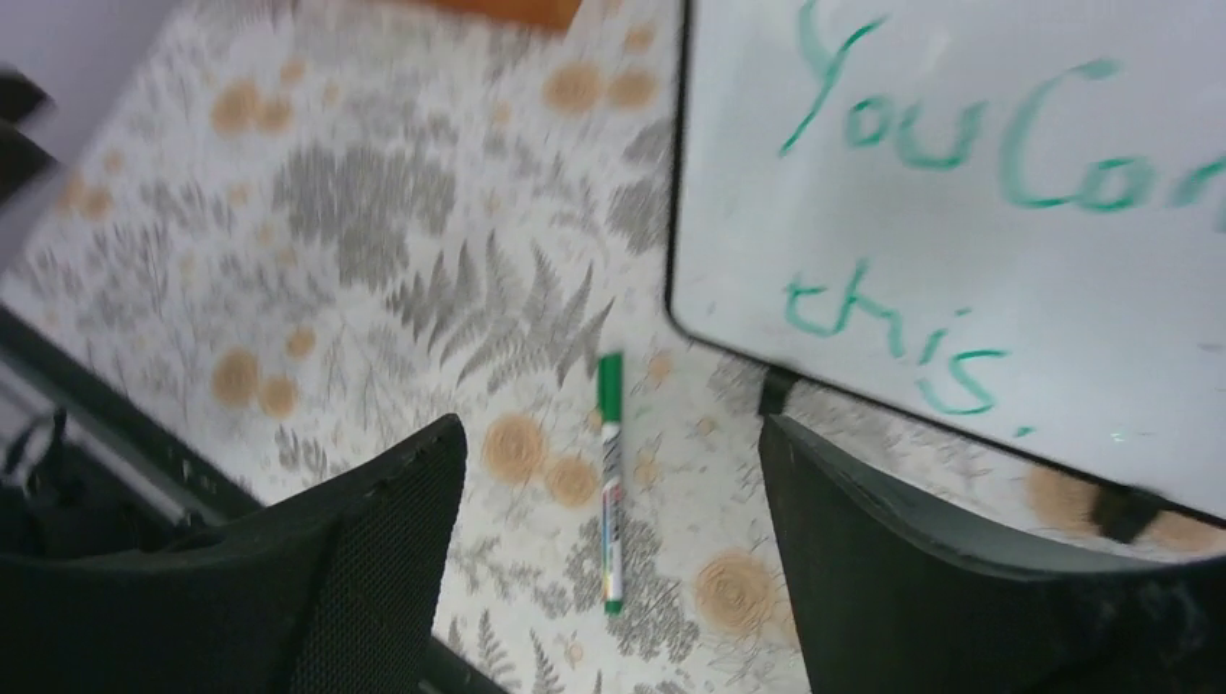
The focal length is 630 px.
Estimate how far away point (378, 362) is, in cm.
40.3
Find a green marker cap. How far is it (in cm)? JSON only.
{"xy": [610, 362], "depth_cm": 35.6}
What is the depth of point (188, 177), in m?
0.482
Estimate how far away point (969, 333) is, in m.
0.254
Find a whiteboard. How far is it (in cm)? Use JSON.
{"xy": [952, 227], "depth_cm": 23.0}
